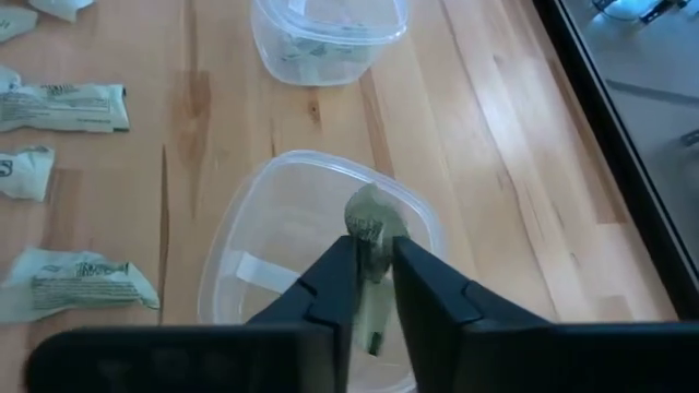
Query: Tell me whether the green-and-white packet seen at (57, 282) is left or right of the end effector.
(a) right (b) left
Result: (b)
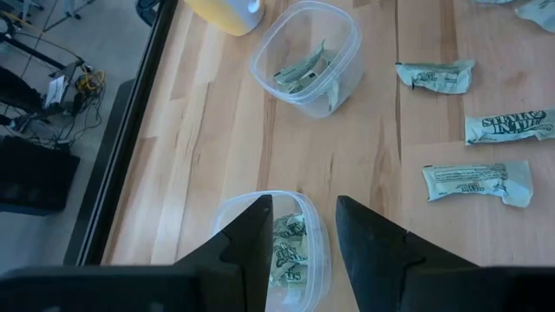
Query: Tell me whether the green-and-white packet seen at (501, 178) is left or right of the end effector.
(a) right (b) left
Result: (a)
